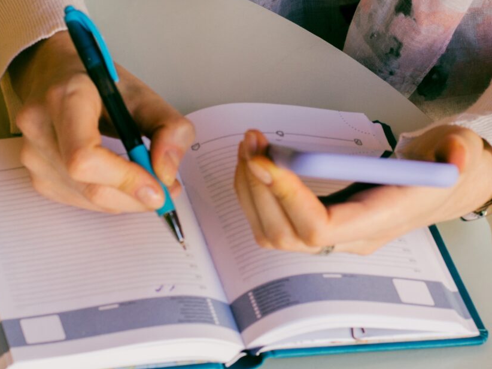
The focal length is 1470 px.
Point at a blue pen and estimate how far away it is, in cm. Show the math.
Pixel: (115, 102)
Edges: (69, 6), (184, 246)
Size in the image = sqrt((184 - 69)**2 + (246 - 6)**2) = 266 px
Real size ~ 14.8 cm
Depth = focal length * real size / size in the image = 1470 * 14.8 / 266 = 81.8 cm
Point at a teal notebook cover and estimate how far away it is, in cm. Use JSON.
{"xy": [199, 365], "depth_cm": 77.9}
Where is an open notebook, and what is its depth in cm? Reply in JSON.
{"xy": [173, 290], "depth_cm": 78.6}
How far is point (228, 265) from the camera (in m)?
0.818
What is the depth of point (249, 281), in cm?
80.6
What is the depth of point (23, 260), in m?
0.789
